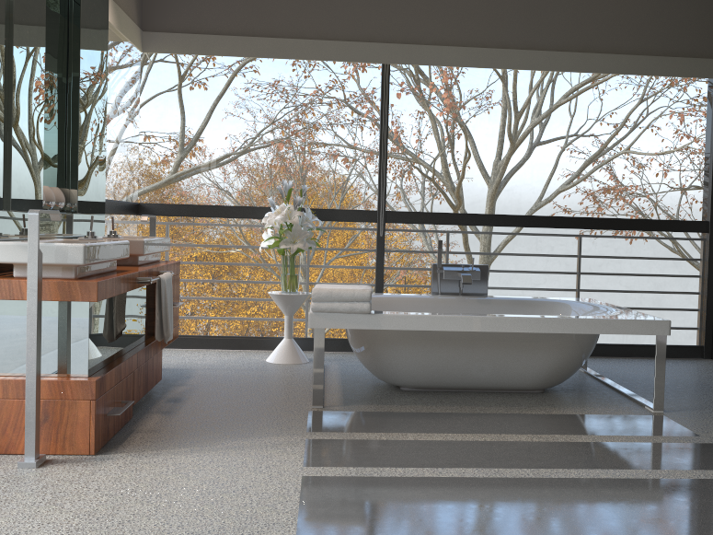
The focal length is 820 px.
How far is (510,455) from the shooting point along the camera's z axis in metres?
3.49

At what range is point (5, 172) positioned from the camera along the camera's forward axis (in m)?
3.55

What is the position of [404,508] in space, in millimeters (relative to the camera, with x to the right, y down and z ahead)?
(165, 827, 2808)

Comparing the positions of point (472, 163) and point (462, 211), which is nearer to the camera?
point (472, 163)

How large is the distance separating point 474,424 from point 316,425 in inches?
30.7

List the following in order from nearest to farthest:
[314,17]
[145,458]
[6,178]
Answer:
[145,458], [6,178], [314,17]

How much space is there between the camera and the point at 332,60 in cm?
607

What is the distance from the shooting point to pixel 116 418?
146 inches

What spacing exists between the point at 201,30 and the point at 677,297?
531 centimetres

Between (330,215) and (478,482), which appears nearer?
(478,482)

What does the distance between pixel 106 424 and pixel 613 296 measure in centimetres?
572

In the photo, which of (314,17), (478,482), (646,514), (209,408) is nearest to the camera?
(646,514)

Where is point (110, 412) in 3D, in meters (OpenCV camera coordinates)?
(-1.06, 0.62, 3.57)

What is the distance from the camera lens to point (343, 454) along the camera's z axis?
11.3ft

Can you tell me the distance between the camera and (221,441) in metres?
3.62

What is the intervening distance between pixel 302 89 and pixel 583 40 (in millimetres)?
3022

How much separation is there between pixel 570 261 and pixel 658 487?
5005 mm

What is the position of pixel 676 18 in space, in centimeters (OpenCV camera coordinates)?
(246, -191, 615)

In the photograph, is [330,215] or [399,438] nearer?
[399,438]

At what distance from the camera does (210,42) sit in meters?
6.03

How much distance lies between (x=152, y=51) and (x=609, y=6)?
3.45 m

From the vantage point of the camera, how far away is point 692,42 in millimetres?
6168

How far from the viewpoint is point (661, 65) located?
6.15 metres
